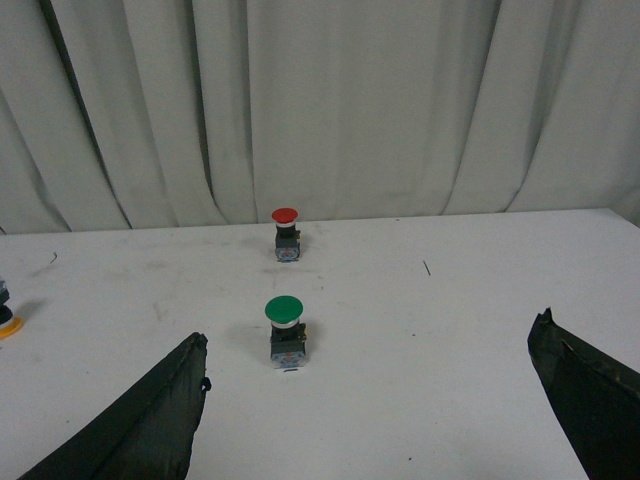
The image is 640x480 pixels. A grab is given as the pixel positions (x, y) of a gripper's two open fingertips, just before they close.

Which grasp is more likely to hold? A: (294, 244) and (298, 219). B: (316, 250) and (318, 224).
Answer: A

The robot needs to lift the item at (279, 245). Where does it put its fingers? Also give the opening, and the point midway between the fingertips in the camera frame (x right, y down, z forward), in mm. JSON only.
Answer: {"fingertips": [[267, 232], [304, 230]], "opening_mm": 56, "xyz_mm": [-52, -20, 603]}

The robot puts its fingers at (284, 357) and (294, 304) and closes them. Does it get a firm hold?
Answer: Yes

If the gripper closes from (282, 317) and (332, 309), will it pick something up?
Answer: No

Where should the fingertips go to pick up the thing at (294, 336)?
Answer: [[257, 330], [313, 328]]

